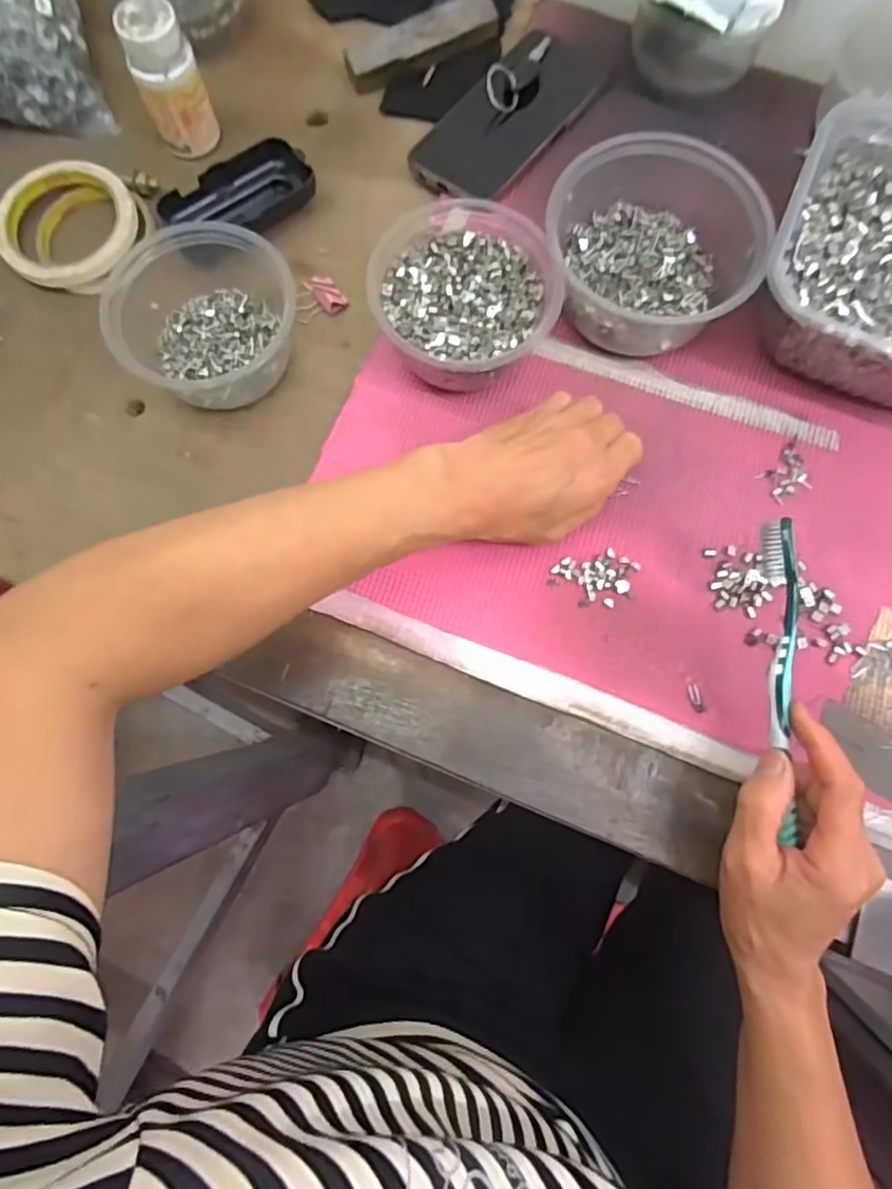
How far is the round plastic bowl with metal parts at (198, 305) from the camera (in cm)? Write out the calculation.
Edge pixels: (98, 314), (296, 314)
Physical size parallel to the image plane ~ 12.9 cm
Apparent size = 296 - 98 = 198 px
Focal length ~ 630 px
Distance from the camera = focal length * physical size / apparent size = 630 * 12.9 / 198 = 41.0 cm
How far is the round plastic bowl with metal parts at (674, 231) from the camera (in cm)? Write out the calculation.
Edge pixels: (546, 235), (774, 235)
Physical size parallel to the image plane ~ 14.9 cm
Apparent size = 774 - 546 = 228 px
Distance from the camera = focal length * physical size / apparent size = 630 * 14.9 / 228 = 41.2 cm
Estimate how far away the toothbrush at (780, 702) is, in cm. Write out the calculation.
Edge pixels: (778, 522), (792, 848)
Physical size parallel to the image plane ~ 17.2 cm
Apparent size = sqrt((792 - 778)**2 + (848 - 522)**2) = 326 px
Distance from the camera = focal length * physical size / apparent size = 630 * 17.2 / 326 = 33.2 cm
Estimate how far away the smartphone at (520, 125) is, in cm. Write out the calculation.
Edge pixels: (433, 190), (577, 47)
Physical size parallel to the image plane ~ 15.1 cm
Apparent size = sqrt((577 - 433)**2 + (190 - 47)**2) = 203 px
Distance from the camera = focal length * physical size / apparent size = 630 * 15.1 / 203 = 46.9 cm
